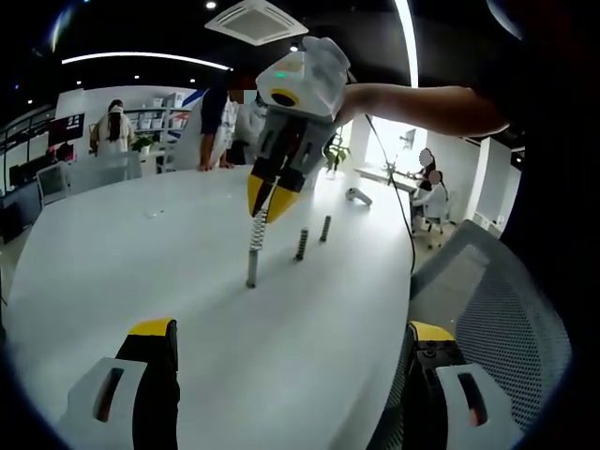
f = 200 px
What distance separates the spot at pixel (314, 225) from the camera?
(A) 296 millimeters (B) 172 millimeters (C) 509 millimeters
(C)
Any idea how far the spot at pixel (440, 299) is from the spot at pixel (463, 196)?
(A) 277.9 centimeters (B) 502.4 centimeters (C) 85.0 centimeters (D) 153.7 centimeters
(B)
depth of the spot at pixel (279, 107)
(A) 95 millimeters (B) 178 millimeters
(B)
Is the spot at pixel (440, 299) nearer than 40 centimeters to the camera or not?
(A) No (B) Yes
(B)
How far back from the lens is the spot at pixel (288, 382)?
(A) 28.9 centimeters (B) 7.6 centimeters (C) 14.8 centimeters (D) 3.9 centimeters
(C)
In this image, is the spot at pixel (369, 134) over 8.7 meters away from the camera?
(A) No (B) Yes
(A)
